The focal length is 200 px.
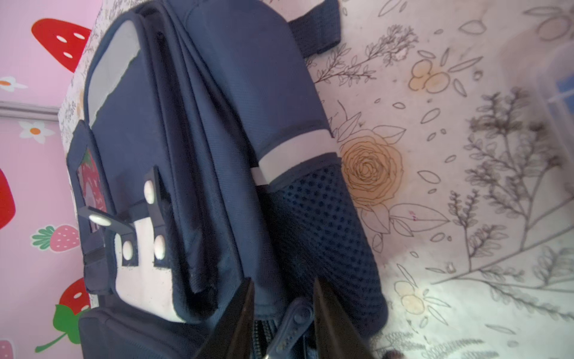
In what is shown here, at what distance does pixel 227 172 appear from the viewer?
10.7 centimetres

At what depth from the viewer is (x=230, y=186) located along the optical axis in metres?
0.106

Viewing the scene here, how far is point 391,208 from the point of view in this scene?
112 millimetres

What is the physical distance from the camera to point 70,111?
1.596ft

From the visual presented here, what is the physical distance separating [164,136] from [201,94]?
33 mm

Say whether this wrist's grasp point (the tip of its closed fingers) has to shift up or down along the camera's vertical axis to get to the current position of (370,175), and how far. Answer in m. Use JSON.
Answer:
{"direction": "up", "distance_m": 0.050}

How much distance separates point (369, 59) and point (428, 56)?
0.028 m

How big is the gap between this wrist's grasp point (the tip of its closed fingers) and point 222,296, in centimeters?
4.4

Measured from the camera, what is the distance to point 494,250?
9.0 centimetres

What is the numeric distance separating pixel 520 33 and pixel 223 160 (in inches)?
5.44

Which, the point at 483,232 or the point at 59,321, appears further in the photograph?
the point at 59,321

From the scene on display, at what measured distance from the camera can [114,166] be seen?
6.62 inches

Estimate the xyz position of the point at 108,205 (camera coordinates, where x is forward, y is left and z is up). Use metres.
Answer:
(0.176, 0.153, -0.025)

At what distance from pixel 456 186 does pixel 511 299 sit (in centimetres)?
5.0

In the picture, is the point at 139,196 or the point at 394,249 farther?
the point at 139,196

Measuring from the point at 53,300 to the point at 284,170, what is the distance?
30.77 inches

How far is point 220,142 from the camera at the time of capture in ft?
0.352

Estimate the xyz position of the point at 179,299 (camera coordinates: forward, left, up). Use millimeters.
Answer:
(111, 57, -64)

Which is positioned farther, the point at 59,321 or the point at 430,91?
the point at 59,321

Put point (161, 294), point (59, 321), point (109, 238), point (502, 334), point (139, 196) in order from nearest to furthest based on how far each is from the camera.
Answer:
point (502, 334) → point (161, 294) → point (139, 196) → point (109, 238) → point (59, 321)

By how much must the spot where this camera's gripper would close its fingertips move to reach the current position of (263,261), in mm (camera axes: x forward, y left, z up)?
(7, 9, 9)

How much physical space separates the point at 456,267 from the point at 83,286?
82.4 cm

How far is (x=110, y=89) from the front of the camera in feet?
0.503

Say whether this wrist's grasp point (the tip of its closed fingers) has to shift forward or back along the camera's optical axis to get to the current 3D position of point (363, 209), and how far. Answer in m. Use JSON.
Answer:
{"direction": "forward", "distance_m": 0.026}

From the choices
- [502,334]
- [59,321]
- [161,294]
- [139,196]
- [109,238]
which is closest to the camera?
[502,334]

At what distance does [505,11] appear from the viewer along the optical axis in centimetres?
8.2

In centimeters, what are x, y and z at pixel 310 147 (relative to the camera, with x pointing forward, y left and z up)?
(9.2, -1.2, 1.2)
